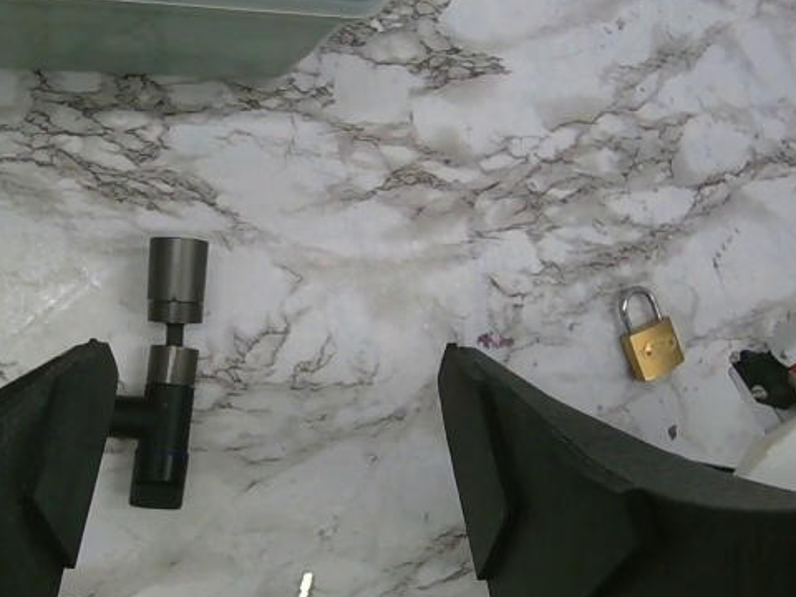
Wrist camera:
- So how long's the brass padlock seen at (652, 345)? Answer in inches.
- 2.3 in
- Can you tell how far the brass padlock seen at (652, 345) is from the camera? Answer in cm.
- 41.0 cm
